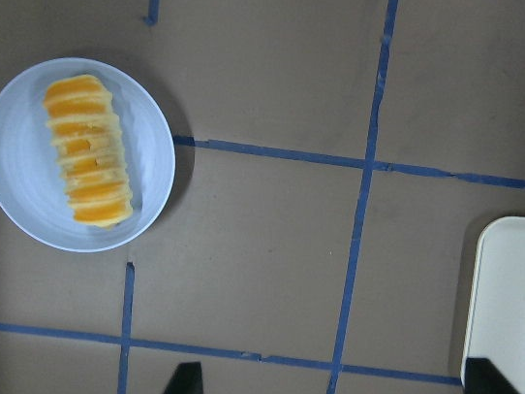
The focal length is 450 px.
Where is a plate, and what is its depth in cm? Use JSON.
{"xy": [22, 170], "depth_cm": 48.4}
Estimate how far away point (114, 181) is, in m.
0.453
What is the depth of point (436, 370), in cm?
52.6
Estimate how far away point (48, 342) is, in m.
0.523
